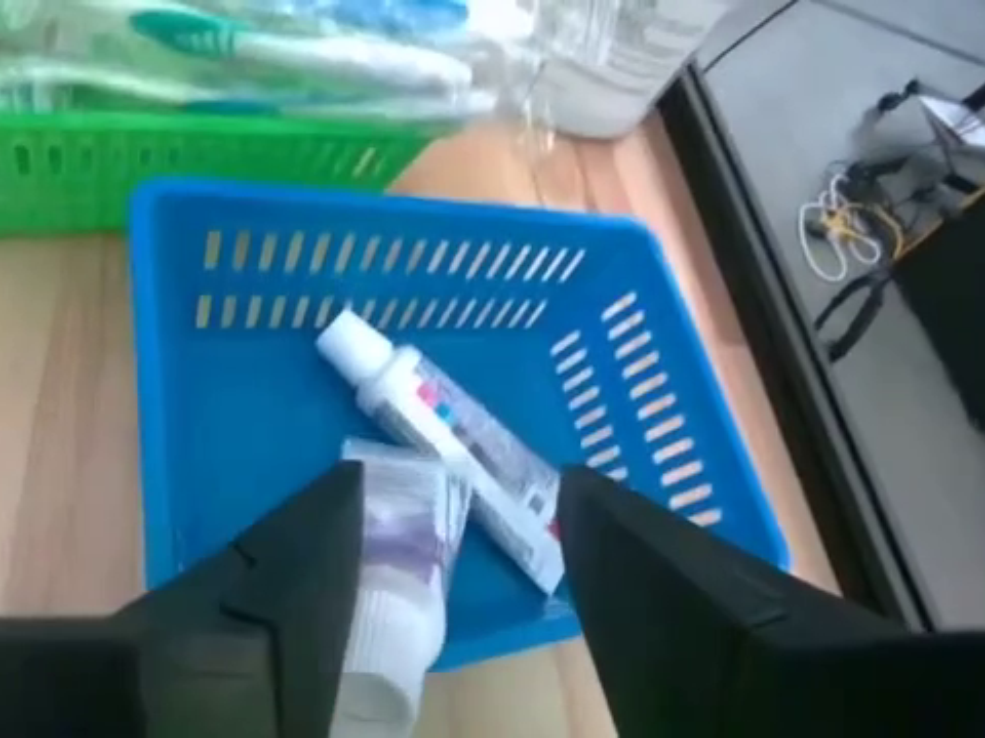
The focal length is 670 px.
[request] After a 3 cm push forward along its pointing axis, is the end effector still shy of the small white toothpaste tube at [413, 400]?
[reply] yes
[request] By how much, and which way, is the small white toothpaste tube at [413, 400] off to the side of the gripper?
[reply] left: 10 mm
